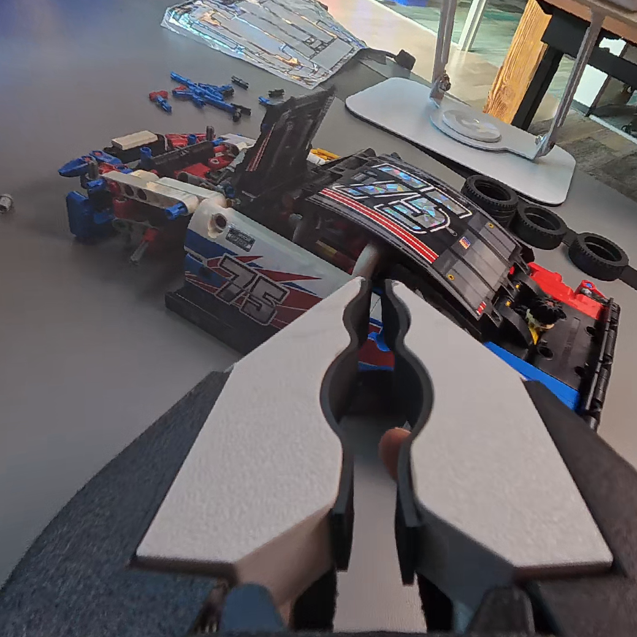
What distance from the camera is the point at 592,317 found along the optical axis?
0.719 feet

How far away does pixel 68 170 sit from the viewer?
259 millimetres

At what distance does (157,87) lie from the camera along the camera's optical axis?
40.6cm

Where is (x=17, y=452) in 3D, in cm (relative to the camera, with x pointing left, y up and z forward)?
(9.7, -4.5, 17.7)

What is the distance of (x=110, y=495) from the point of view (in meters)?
0.076

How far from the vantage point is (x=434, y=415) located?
8.4 centimetres

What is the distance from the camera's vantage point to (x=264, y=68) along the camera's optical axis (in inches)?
19.26

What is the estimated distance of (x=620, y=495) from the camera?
6.6 cm

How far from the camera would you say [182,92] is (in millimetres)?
401

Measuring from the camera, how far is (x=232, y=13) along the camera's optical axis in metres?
0.537
